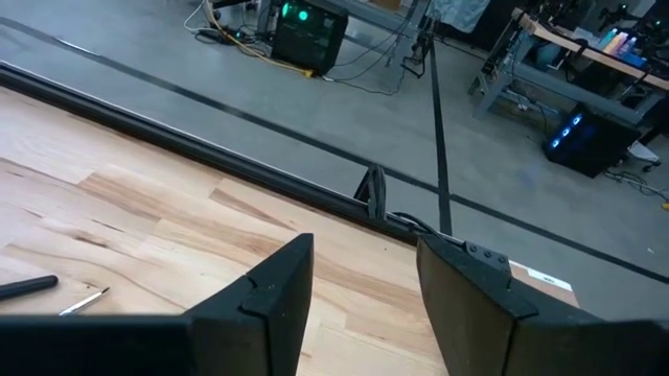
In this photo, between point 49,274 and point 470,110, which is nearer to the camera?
point 49,274

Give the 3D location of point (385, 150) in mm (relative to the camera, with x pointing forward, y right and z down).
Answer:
(2261, 333, -262)

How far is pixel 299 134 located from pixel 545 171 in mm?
2131

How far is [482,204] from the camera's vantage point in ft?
7.141

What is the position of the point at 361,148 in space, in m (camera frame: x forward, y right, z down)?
(2.189, 0.167, -0.267)

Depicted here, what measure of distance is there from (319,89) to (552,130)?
2.453 meters

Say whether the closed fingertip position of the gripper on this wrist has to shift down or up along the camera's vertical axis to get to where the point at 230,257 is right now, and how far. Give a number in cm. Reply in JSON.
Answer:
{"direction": "down", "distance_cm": 4.9}

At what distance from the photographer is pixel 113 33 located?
227.1cm

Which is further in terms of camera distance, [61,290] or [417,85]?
[417,85]

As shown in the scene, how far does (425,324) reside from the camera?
0.355 metres

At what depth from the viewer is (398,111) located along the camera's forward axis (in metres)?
2.770

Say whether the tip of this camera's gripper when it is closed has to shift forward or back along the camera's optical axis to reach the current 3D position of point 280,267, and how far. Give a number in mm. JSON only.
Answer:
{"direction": "back", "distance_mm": 30}

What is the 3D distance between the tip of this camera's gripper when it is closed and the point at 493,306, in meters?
0.049

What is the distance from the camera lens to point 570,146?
2955 millimetres

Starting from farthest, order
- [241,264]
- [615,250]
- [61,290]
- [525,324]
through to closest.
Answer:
[615,250] > [241,264] > [61,290] > [525,324]

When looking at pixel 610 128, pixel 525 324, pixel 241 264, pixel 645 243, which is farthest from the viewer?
pixel 610 128

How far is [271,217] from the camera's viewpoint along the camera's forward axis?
39.4 cm

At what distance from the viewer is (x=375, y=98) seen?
9.173 feet

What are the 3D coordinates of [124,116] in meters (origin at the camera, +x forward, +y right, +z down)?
(0.417, -0.260, -0.092)

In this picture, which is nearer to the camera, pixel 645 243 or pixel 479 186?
pixel 479 186

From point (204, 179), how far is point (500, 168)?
265.2 cm

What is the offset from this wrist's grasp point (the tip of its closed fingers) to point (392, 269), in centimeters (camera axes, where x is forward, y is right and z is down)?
(28.6, 5.6, 7.4)

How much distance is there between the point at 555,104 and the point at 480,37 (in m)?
2.027

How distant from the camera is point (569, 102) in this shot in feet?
11.082

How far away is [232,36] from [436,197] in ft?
6.844

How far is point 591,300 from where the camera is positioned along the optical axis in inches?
72.27

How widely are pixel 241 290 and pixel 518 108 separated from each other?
13.227 ft
